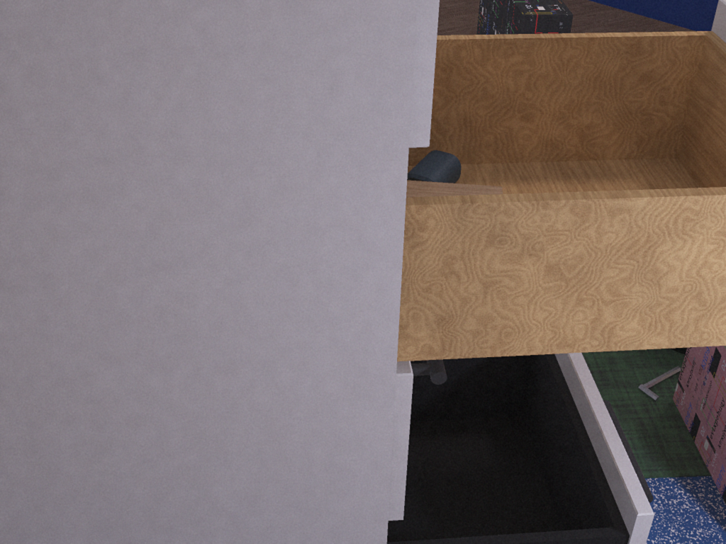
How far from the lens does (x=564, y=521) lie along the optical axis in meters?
0.763

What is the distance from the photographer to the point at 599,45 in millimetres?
673

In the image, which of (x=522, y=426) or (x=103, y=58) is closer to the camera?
(x=103, y=58)

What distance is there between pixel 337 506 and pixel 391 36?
302 mm

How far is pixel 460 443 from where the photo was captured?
2.783 ft

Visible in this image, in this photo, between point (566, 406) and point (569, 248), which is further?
point (566, 406)

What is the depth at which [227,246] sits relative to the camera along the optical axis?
0.461m

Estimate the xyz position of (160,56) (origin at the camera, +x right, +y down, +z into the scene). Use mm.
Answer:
(-87, -93, 403)

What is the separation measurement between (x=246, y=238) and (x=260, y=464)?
6.23 inches

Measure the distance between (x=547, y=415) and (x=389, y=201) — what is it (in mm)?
404

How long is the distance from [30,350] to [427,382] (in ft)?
1.409

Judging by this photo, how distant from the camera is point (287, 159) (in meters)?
0.437

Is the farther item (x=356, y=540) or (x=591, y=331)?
(x=356, y=540)

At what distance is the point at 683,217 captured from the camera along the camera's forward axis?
1.617 ft

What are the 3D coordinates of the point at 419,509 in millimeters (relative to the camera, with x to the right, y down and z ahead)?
(47, 199, 785)

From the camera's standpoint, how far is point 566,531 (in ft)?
2.112

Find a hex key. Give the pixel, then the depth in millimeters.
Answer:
[656, 381], 931 millimeters

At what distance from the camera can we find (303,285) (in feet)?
1.573
